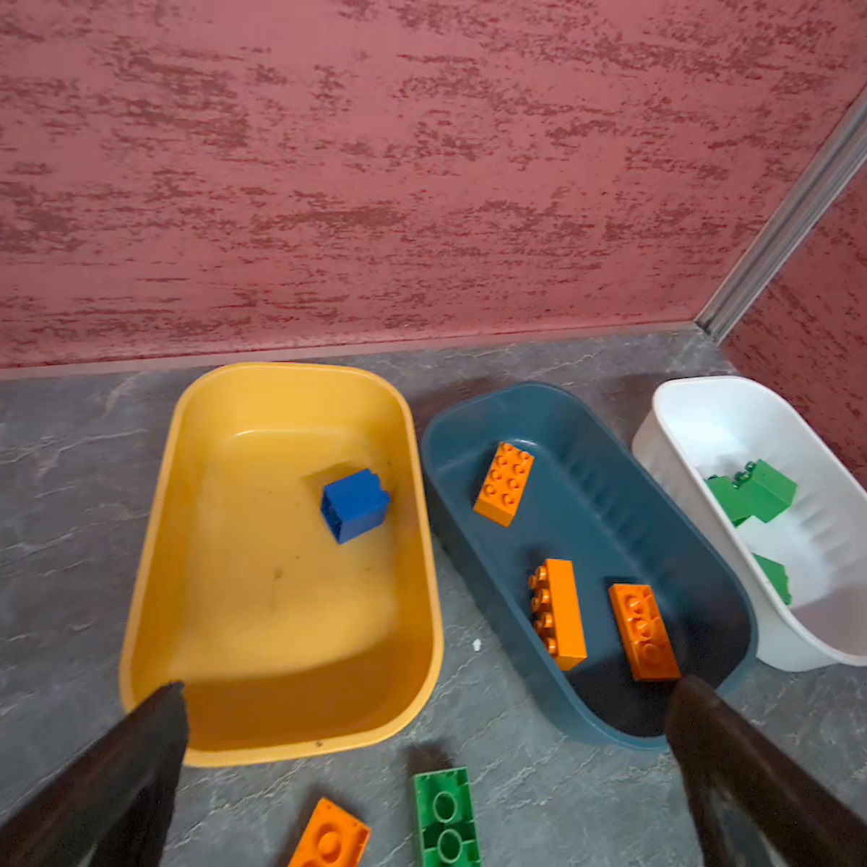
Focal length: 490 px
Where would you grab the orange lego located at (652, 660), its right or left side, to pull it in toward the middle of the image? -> left
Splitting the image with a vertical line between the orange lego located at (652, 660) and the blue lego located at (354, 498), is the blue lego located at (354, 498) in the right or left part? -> left
